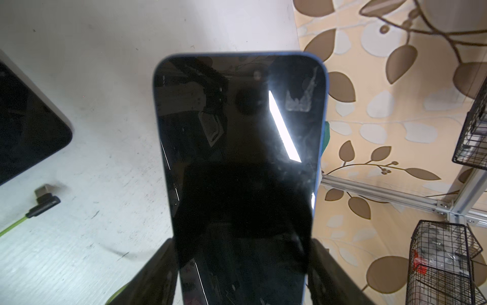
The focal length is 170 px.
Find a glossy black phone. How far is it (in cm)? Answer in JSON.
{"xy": [241, 107], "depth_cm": 7.6}
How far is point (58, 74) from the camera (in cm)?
14.4
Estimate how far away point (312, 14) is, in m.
0.419
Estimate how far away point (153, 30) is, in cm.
19.3
